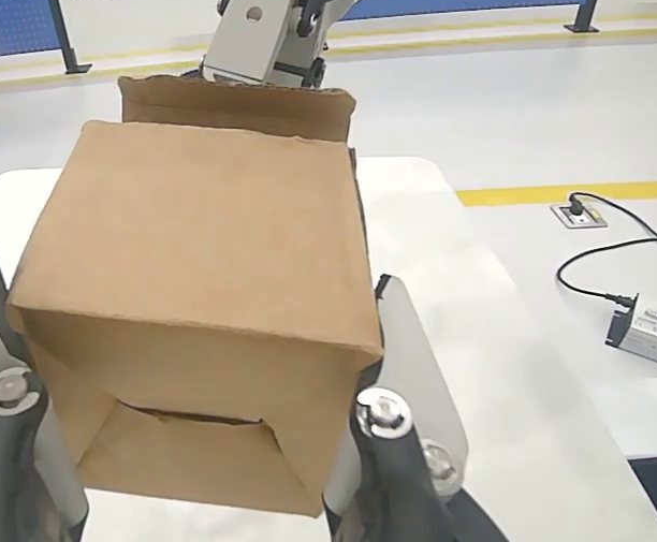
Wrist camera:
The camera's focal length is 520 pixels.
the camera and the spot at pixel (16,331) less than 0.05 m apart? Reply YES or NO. NO.
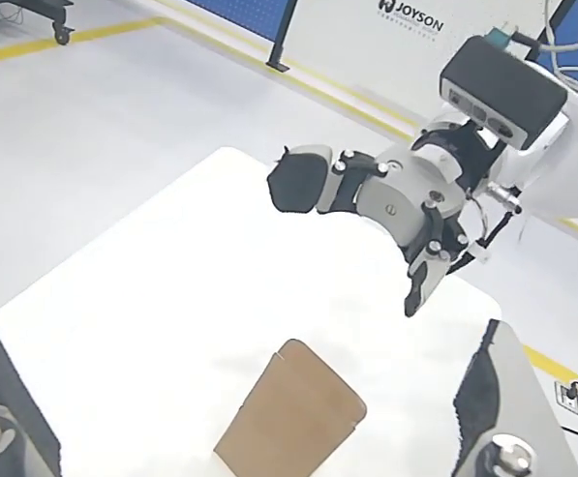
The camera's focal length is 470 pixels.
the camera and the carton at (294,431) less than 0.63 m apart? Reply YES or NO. YES.
